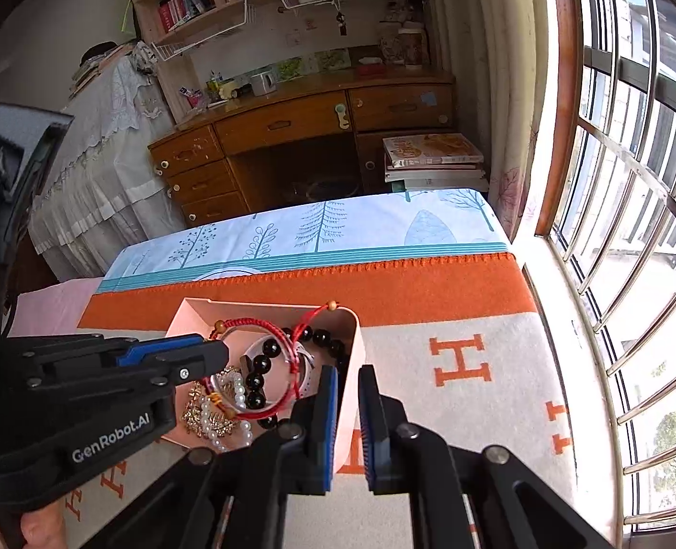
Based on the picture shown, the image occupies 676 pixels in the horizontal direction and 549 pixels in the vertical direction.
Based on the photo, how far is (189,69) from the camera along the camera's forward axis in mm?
1101

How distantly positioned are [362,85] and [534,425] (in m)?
0.937

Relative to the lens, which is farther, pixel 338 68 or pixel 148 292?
pixel 338 68

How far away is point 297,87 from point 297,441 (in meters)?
1.133

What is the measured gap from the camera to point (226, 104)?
104.5cm

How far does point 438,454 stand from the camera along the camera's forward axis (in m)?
0.063

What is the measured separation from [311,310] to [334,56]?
1.389 m

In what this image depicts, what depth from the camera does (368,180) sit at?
1.031 meters

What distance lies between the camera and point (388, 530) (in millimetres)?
137

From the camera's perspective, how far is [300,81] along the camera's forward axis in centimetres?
103.1

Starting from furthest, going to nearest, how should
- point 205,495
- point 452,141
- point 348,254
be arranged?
point 452,141 → point 348,254 → point 205,495

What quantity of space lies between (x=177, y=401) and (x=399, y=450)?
0.241m

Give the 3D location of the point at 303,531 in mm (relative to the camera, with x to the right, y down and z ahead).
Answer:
(-26, 179, 145)

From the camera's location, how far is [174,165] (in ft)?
3.376

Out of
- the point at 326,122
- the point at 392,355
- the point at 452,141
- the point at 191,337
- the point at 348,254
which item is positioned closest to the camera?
the point at 191,337

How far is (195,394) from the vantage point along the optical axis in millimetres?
228

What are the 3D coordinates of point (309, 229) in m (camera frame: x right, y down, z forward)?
(-0.037, -0.059, 0.377)

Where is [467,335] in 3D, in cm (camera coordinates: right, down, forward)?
(11.0, 5.1, 22.8)

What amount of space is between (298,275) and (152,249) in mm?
328

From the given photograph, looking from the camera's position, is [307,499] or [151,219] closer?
[307,499]

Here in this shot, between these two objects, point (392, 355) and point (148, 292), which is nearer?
point (392, 355)

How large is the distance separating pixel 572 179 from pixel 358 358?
2.643ft

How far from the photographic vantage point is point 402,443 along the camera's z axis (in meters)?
0.070
